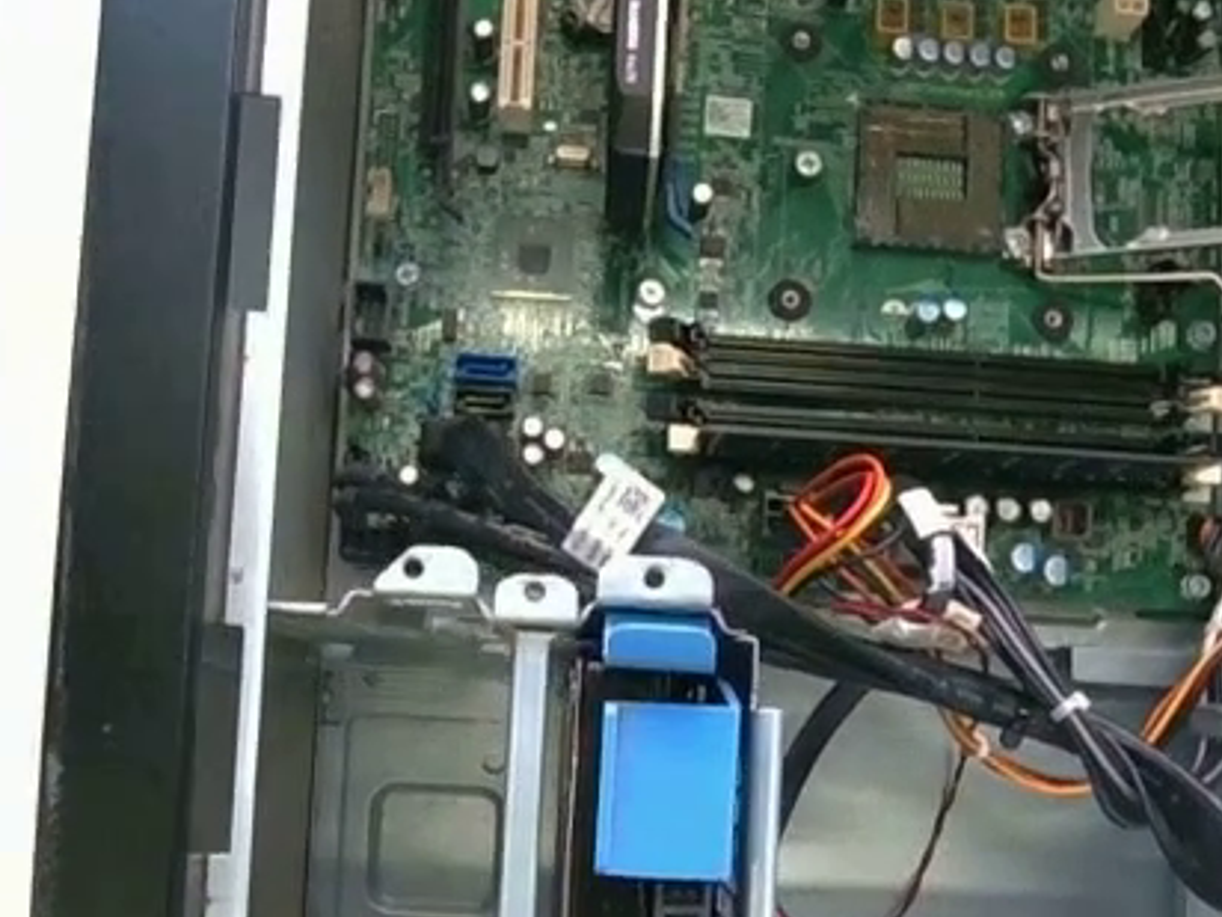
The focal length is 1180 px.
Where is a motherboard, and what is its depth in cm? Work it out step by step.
Pixel: (701, 182)
Endpoints: (358, 253), (1191, 259)
Span in the image = √((1191 − 358)² + (259 − 253)²) = 833 px
Real span ≈ 23.0 cm
Distance = focal length × real span ÷ span in the image = 1180 × 23.0 ÷ 833 = 32.6 cm
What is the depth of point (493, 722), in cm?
32.8
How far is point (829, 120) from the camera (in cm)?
32.9
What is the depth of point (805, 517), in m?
0.29
